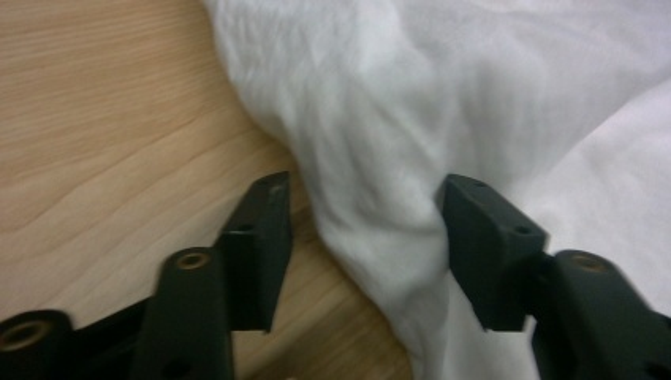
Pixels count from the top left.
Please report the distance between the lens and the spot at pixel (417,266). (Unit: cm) 9.0 cm
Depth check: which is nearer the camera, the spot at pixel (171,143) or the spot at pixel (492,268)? the spot at pixel (492,268)
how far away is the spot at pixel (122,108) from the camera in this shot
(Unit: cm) 12.0 cm
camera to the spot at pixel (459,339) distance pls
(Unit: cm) 8.8 cm
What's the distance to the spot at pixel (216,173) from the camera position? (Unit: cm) 11.4 cm
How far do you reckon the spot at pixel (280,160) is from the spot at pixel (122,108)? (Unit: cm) 6.4 cm
